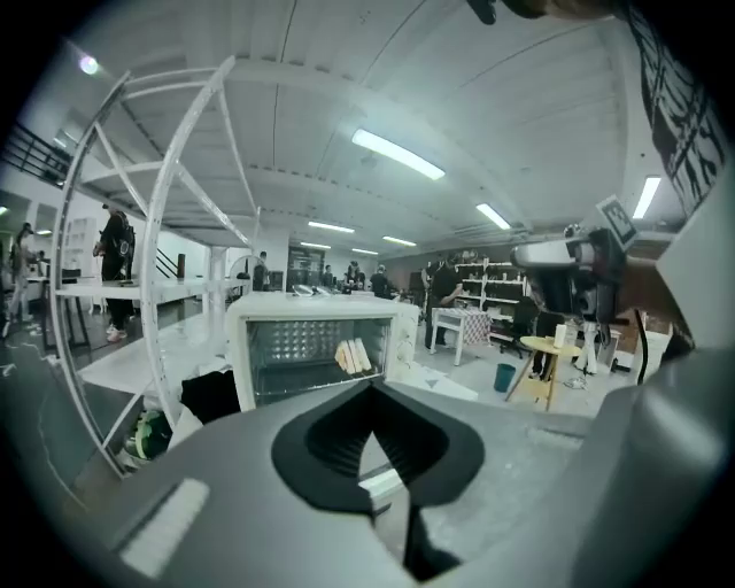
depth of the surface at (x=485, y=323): 252.0 centimeters
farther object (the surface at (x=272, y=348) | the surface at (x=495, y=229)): the surface at (x=495, y=229)
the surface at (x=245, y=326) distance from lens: 25.8 centimeters
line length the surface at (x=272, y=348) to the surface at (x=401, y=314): 42.1 centimeters
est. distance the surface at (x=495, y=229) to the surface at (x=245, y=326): 507.1 centimeters
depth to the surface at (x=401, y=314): 41.5 centimeters
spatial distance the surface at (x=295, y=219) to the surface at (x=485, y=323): 533.6 centimeters
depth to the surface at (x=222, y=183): 103.1 centimeters
